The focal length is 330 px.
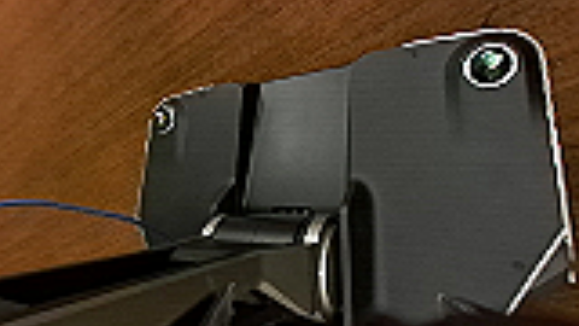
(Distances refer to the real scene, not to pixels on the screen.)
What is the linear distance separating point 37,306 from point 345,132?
1.336ft

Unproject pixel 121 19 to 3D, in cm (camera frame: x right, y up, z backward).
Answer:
(-51.3, 43.7, -99.0)

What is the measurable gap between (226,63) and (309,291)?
0.489 m

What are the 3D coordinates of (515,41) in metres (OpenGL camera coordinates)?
(0.268, 0.144, -0.390)

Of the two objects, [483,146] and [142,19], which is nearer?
[483,146]

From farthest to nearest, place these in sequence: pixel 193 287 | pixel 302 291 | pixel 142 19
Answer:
pixel 142 19
pixel 302 291
pixel 193 287

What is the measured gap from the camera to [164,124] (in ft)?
2.058

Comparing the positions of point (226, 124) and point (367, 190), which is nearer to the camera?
point (367, 190)

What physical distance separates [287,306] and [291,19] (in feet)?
2.255

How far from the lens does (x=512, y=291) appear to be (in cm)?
36.0

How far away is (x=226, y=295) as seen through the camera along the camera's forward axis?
14.3cm

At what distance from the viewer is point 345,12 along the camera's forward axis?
2.044 feet

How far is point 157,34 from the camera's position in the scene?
0.937 metres

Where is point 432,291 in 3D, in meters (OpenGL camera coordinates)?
(0.171, -0.154, -0.393)

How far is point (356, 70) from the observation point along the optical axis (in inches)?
18.47

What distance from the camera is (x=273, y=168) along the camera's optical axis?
534 millimetres

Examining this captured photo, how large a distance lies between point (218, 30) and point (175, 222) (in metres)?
0.547

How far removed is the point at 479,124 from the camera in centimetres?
39.3

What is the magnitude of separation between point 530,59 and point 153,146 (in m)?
0.608

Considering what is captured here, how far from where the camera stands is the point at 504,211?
0.372 metres

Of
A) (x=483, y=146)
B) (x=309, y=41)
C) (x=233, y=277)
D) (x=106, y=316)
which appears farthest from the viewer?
(x=309, y=41)

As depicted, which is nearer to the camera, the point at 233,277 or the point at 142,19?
the point at 233,277

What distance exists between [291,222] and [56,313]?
25.8 cm
